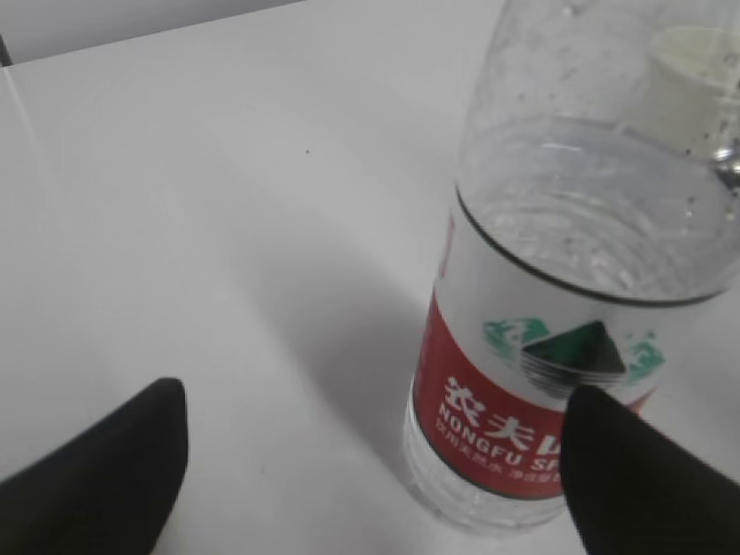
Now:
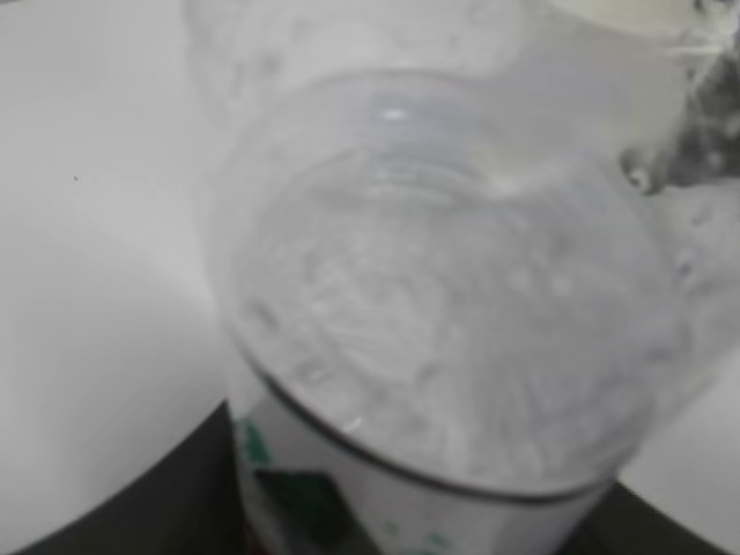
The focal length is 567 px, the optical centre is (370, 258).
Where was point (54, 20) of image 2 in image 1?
[281, 28]
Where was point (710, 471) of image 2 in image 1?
out of view
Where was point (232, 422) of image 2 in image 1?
on the gripper
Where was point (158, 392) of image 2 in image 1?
[374, 305]
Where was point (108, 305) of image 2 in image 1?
[336, 245]
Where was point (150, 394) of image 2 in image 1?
[368, 306]
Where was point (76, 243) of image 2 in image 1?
[312, 200]
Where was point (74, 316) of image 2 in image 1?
[315, 249]
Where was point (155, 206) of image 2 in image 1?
[364, 179]
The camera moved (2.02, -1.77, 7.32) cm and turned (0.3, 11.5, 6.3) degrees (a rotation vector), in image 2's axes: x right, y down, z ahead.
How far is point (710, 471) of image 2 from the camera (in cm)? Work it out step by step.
Match in image 1: out of view, so can't triangulate
Depth ≈ 18.4 cm
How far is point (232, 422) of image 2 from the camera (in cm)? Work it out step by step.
Match in image 1: it moves with the camera, so can't triangulate
Depth ≈ 9.6 cm
